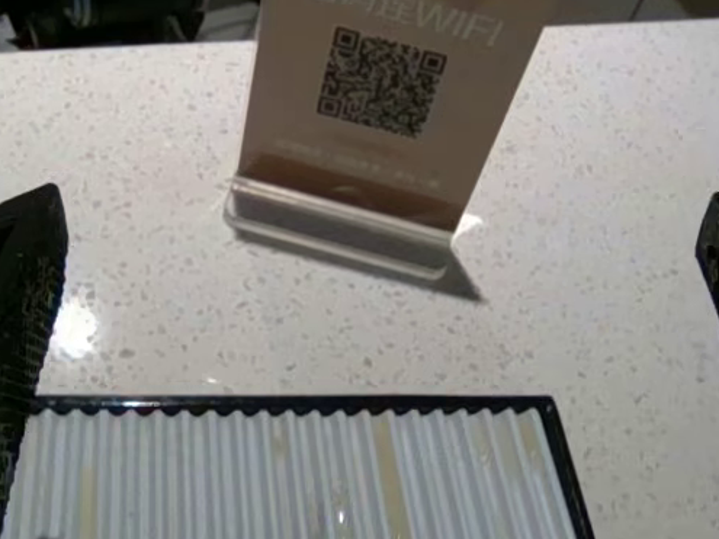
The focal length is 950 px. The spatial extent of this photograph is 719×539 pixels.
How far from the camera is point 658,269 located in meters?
0.453

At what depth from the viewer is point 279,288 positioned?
400mm

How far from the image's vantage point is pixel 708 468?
0.388m

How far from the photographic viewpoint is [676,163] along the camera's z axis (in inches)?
19.81

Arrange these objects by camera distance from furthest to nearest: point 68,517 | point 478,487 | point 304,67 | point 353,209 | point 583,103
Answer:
point 583,103 > point 353,209 > point 304,67 > point 478,487 > point 68,517

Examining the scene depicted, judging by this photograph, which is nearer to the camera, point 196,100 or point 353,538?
point 353,538

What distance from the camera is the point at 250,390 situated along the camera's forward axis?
0.367 m

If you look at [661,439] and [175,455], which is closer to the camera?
[175,455]

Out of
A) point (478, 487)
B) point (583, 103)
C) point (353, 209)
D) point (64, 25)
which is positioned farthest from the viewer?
point (64, 25)

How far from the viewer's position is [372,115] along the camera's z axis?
385 mm

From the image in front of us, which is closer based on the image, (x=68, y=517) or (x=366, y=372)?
(x=68, y=517)

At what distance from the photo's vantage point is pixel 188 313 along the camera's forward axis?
0.383m

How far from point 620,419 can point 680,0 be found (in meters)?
0.575

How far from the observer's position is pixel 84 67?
0.460 m

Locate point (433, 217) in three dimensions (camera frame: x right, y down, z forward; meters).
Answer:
(0.033, -0.023, 0.422)

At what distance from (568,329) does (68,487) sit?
0.956 feet

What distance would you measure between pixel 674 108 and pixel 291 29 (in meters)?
0.266

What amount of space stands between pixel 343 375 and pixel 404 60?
0.413 feet

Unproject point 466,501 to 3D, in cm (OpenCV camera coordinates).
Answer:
(2.1, 4.5, 18.3)

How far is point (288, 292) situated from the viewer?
400 millimetres

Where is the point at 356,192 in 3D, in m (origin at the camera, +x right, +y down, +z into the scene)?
(-0.001, -0.034, 0.418)

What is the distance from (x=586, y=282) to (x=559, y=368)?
5.3 cm
